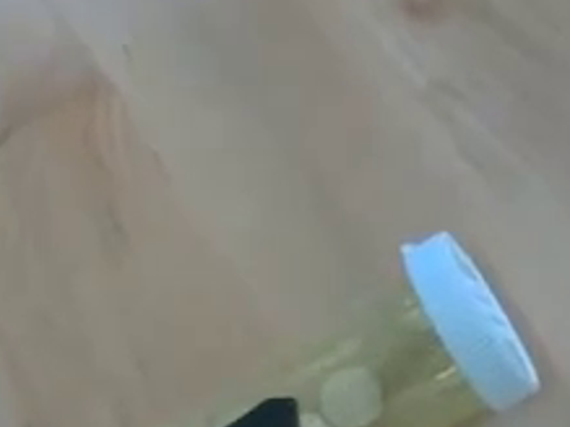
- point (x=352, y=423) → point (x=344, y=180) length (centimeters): 4.1
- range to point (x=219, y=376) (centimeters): 14.6
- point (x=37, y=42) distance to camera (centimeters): 17.9
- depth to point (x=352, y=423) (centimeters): 13.4
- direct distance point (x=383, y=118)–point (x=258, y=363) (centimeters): 4.7
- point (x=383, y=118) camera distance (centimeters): 14.6
